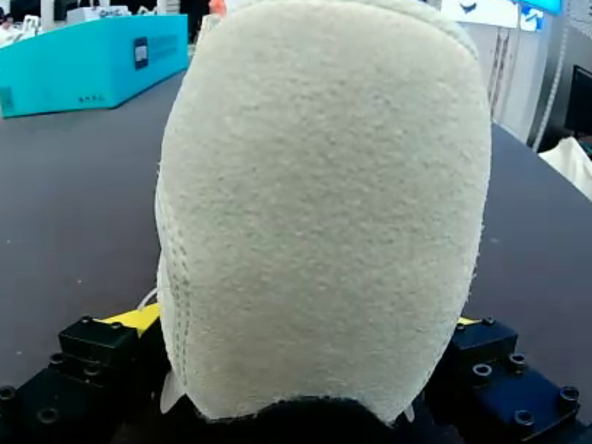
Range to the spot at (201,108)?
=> 4.3 centimeters
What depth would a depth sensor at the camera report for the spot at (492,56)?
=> 277.1 centimeters
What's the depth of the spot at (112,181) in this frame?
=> 21.7 centimeters
